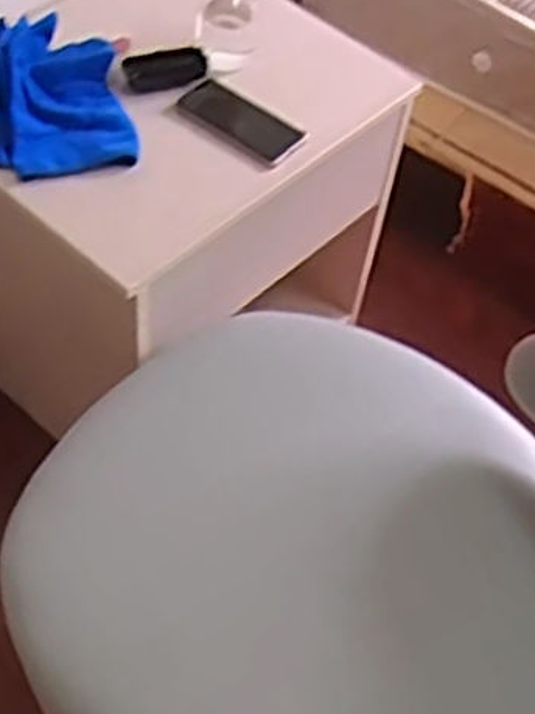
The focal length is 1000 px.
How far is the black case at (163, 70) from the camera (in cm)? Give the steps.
Edges: (123, 77), (208, 62)
True span ≈ 11.2 cm
Span in the image = √((208 - 123)² + (77 - 62)²) = 86 px
Distance = focal length · true span / span in the image = 1000 · 11.2 / 86 = 130.2 cm
